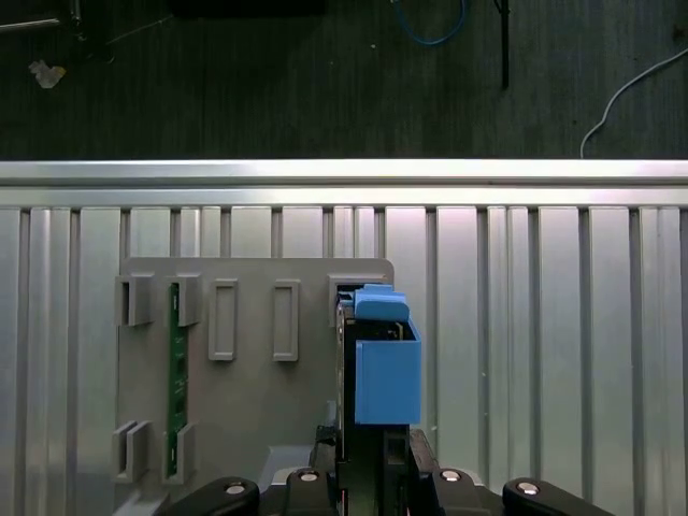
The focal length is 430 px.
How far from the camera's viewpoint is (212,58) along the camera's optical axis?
1.154 meters

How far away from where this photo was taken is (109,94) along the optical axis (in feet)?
3.804

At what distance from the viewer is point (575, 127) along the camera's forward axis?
1148 millimetres

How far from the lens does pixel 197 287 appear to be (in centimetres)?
31.3

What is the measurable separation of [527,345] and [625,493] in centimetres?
13.6

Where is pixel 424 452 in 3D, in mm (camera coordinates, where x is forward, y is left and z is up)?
(127, -24, -57)

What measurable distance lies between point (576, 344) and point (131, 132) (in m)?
1.204

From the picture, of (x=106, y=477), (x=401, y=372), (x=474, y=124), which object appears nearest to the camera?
(x=401, y=372)

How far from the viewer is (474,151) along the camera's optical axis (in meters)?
1.143

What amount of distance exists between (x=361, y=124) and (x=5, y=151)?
986 mm

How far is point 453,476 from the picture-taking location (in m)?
0.110

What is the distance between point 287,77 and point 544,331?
3.409 feet

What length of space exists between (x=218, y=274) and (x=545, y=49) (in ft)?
3.971

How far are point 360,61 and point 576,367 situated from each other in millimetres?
1041

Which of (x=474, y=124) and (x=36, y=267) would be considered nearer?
(x=36, y=267)

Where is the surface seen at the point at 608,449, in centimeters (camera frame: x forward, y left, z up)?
(32.5, -20.5, -14.4)

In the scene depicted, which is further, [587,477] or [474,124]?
[474,124]

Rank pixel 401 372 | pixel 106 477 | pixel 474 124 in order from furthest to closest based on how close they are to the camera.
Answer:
pixel 474 124 → pixel 106 477 → pixel 401 372

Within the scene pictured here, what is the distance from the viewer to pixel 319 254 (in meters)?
0.326

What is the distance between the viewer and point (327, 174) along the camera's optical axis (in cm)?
32.8

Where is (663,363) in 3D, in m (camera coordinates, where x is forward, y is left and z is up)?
(0.326, -0.248, -0.078)

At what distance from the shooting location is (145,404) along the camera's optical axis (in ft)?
1.042

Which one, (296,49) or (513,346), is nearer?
(513,346)
